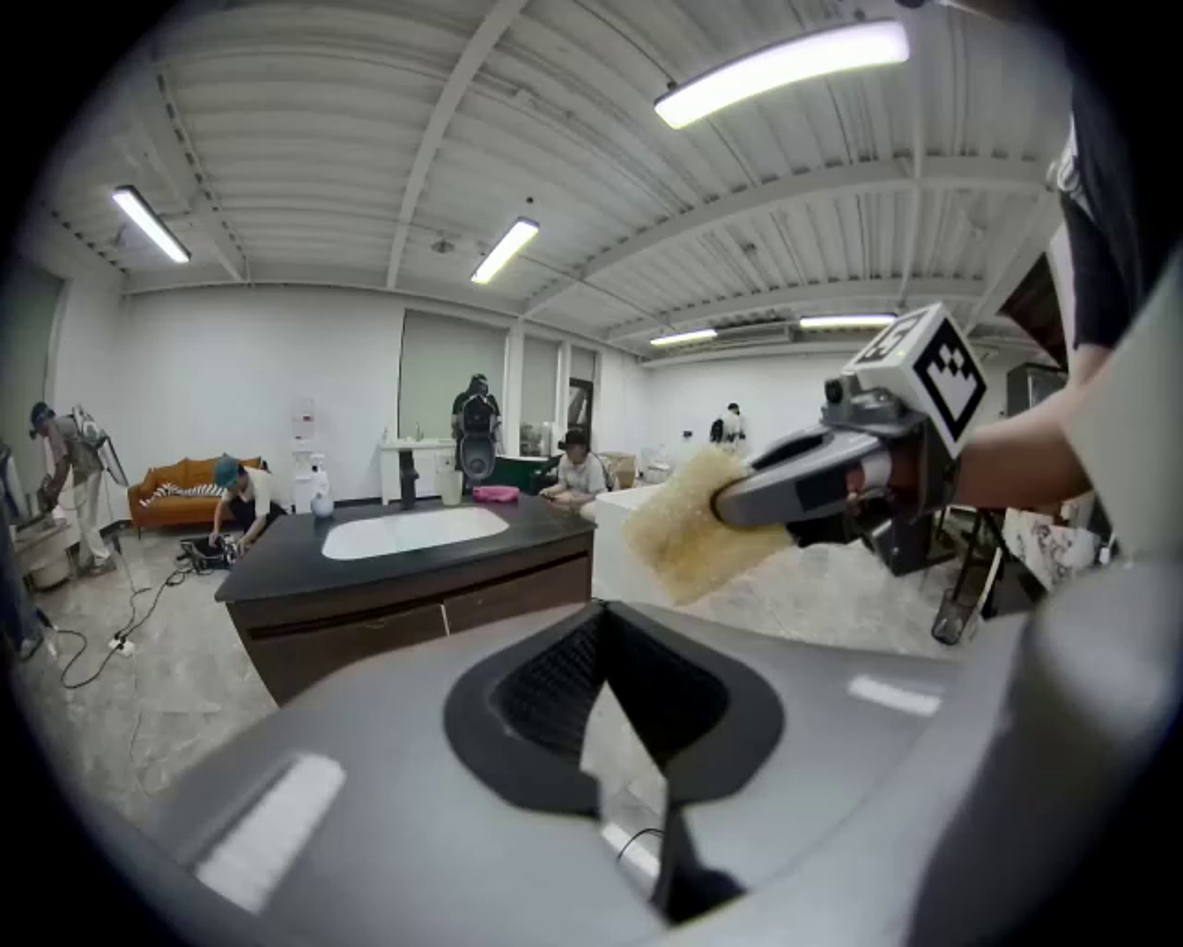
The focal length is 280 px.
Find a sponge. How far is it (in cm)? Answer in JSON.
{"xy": [675, 533], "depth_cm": 16.6}
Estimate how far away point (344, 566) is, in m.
0.385
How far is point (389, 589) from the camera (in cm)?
40.1
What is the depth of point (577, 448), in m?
2.354
